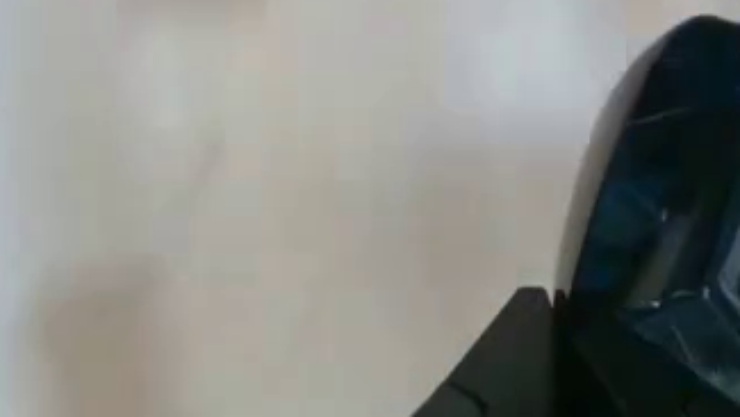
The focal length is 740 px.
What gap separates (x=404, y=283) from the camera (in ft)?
0.715

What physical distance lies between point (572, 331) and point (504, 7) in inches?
5.58

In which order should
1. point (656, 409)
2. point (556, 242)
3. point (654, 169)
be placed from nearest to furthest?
1. point (656, 409)
2. point (654, 169)
3. point (556, 242)

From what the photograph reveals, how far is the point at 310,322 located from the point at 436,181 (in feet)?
0.180

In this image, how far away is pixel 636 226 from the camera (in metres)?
0.110

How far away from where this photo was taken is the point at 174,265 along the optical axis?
22.4 cm

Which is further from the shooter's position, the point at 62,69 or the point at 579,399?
the point at 62,69

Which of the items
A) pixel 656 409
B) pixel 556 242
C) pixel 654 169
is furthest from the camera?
pixel 556 242

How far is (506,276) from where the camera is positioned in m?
0.215

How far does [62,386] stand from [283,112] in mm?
102

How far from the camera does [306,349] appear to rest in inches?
8.76

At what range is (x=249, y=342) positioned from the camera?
0.735 feet

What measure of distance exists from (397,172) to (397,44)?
3.6 centimetres

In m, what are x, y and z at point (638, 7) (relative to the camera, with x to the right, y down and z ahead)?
(0.078, -0.058, 0.204)

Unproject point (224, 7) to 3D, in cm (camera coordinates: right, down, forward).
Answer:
(-4.0, -5.6, 21.6)

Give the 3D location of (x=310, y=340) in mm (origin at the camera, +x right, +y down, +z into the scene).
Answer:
(-16, 39, 222)

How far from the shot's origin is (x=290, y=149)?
0.218 meters

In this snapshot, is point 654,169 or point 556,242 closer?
point 654,169

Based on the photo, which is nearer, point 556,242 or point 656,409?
point 656,409

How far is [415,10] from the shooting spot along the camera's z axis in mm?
211

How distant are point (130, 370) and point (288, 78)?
0.314 ft

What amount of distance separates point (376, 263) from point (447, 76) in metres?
0.058

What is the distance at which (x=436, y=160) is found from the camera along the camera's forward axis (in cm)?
21.4
